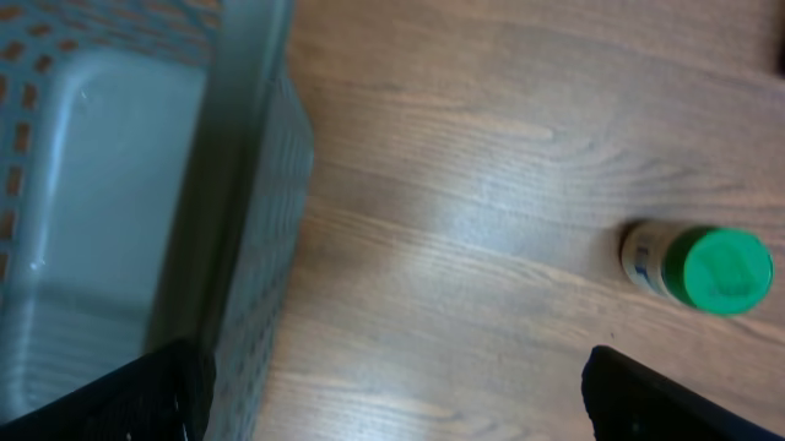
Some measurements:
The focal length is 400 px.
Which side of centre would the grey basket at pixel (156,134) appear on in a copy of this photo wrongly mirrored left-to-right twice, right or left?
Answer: left
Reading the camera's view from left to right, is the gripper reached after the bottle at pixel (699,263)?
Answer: no
